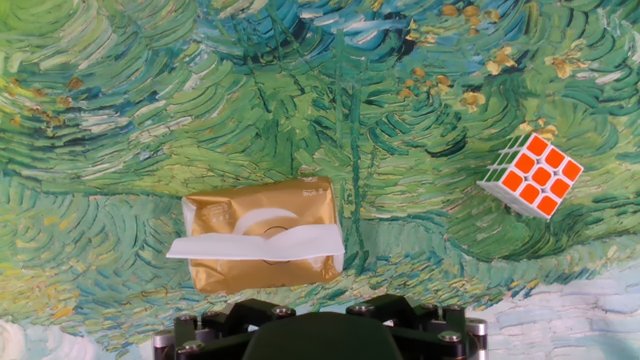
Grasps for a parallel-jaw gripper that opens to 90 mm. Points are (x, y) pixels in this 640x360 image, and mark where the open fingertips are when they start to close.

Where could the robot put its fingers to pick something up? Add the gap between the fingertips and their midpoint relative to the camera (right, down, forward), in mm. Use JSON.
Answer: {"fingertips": [[483, 200], [562, 148]], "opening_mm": 87, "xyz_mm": [186, -11, 422]}

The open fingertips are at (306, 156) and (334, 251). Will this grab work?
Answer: No

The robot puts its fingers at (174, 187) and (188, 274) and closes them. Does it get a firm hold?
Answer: No

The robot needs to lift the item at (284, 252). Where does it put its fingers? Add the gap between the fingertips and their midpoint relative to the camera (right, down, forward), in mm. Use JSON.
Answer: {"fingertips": [[241, 169], [269, 271]], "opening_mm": 86, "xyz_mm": [-56, 28, 368]}

